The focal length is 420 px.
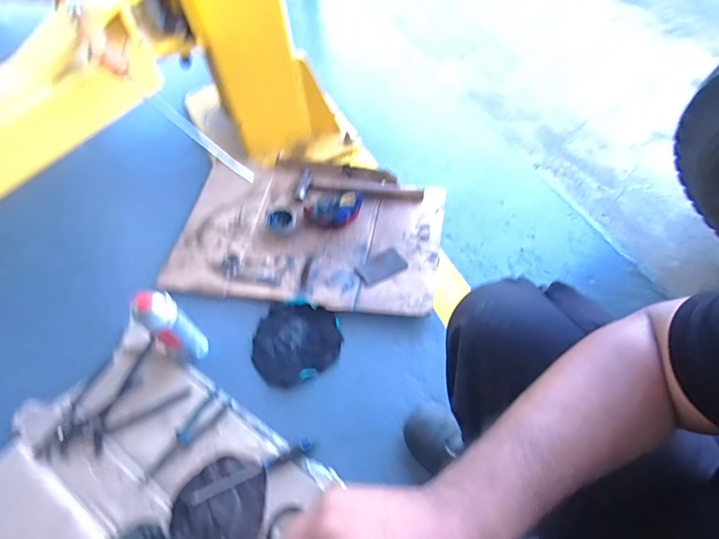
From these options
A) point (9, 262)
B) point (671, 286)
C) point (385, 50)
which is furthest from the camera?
point (385, 50)

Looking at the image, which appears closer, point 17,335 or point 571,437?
point 571,437

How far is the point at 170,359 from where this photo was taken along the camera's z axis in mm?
891

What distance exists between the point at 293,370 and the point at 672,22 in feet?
6.836

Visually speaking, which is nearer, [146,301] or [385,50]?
[146,301]

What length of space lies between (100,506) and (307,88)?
1020 millimetres

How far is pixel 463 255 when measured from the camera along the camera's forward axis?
3.340 feet

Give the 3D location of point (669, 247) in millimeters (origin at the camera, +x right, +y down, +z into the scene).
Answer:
(785, -57, 1006)

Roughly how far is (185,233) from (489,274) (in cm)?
77.0

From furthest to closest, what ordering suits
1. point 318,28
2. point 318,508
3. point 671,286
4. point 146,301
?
point 318,28, point 671,286, point 146,301, point 318,508

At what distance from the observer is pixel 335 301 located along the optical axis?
0.925 meters

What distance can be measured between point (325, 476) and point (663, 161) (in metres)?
1.358

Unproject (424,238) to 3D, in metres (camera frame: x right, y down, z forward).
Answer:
(0.167, -0.077, 1.041)

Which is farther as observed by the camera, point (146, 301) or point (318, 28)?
point (318, 28)

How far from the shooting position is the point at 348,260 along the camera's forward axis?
40.25 inches

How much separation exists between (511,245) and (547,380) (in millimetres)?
776

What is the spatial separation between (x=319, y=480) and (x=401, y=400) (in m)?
0.211

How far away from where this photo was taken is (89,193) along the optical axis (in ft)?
3.801

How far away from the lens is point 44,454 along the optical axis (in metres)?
0.833

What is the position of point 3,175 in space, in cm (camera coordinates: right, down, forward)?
(-60.6, -16.2, 75.7)

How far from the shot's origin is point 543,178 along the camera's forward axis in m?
1.141

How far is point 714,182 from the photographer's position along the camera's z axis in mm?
843

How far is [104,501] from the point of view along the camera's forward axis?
778mm
